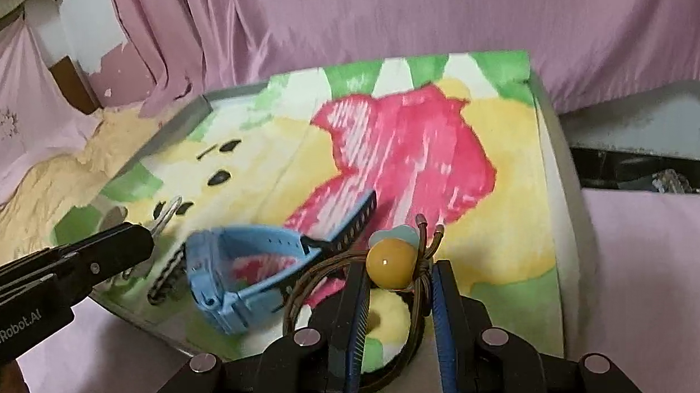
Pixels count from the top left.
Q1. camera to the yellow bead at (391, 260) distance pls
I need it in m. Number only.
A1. 0.11

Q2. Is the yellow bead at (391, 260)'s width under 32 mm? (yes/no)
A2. yes

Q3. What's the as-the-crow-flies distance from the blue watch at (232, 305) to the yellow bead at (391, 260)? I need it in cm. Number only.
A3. 8

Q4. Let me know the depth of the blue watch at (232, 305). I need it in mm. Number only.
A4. 129

